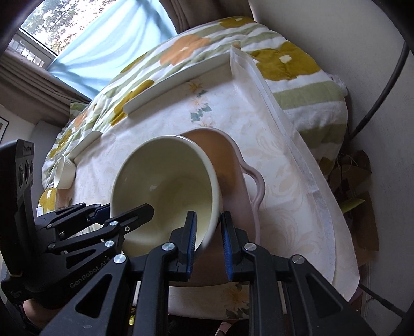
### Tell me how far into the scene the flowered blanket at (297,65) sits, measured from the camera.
38.1 cm

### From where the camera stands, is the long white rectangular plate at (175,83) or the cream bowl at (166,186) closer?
the cream bowl

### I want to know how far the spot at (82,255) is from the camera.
6.9 cm

